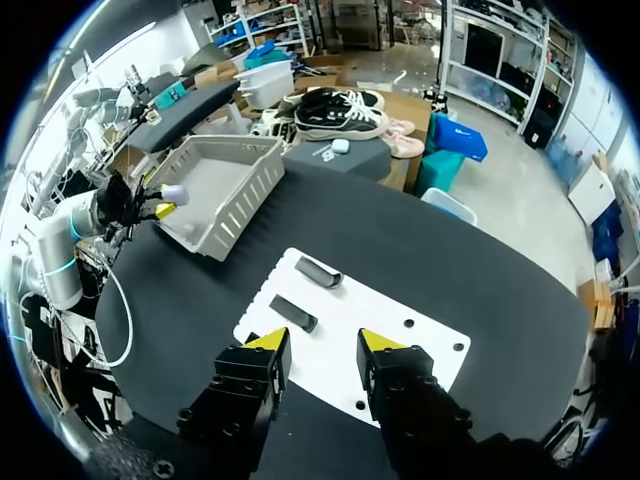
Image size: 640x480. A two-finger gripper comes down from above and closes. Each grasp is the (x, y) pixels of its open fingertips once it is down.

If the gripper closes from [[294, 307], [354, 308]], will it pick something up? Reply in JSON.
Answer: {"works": false, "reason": "finger_hits_object"}

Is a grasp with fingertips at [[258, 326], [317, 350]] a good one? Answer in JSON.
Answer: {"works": false, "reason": "misses"}

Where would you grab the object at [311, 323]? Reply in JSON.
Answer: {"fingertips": [[288, 329], [305, 302]]}

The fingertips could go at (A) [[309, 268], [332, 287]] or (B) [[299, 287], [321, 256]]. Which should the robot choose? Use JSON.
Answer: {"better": "B", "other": "too_narrow"}

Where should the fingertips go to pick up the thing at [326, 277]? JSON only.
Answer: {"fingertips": [[312, 290], [328, 264]]}

